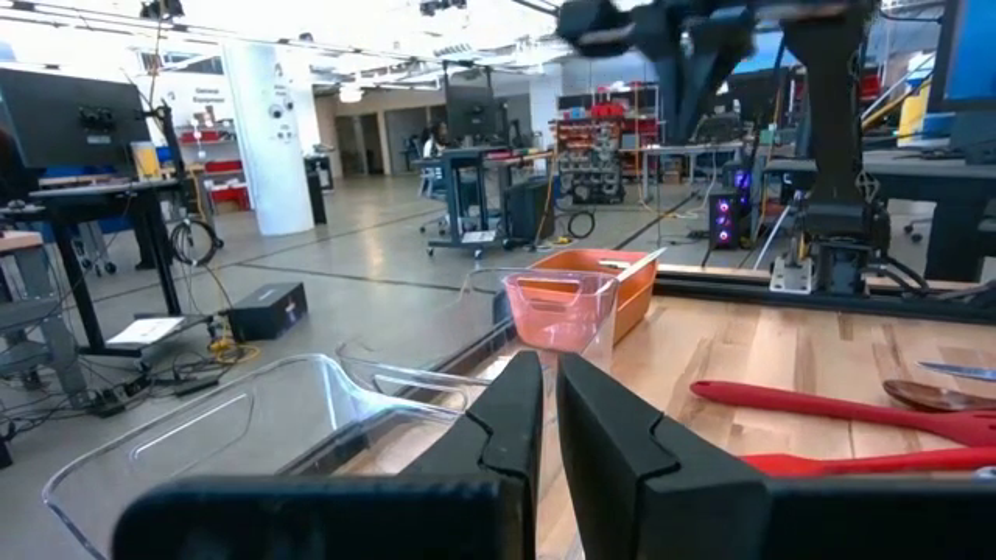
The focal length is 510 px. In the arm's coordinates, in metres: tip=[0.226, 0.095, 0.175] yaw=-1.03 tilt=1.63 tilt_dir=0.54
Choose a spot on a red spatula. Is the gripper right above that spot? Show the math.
Red spatula: pixel (967, 428)
Spot straight below the gripper: below the image
Offset right in the image ≈ 0.266 m
Offset up in the image ≈ 0.173 m
Image right, in the arm's axes = (cos(yaw), sin(yaw)) = (cos(-1.03), sin(-1.03)) = (0.515, -0.857)
Image up, in the arm's axes = (-sin(yaw), cos(yaw)) = (0.857, 0.515)
Move = offset right × image right + offset up × image up = 0.266 × (0.515, -0.857) + 0.173 × (0.857, 0.515) = (0.285, -0.139) m
Target = tip + move = (0.226, 0.095) + (0.285, -0.139) = (0.511, -0.044) m
Distance to move = √(0.285² + (-0.139)²) = 0.317 m
Lined up (within 0.02 m)? 0.317 ≥ 0.02, so no
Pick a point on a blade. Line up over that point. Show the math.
Blade: pixel (962, 372)
Spot straight below the gripper: below the image
Offset right in the image ≈ 0.316 m
Offset up in the image ≈ 0.235 m
Image right, in the arm's axes = (cos(yaw), sin(yaw)) = (cos(-1.03), sin(-1.03)) = (0.515, -0.857)
Image up, in the arm's axes = (-sin(yaw), cos(yaw)) = (0.857, 0.515)
Move = offset right × image right + offset up × image up = 0.316 × (0.515, -0.857) + 0.235 × (0.857, 0.515) = (0.364, -0.150) m
Target = tip + move = (0.226, 0.095) + (0.364, -0.150) = (0.590, -0.055) m
Distance to move = √(0.364² + (-0.150)²) = 0.394 m
Lined up before moving (within 0.02 m)? 0.394 ≥ 0.02, so no
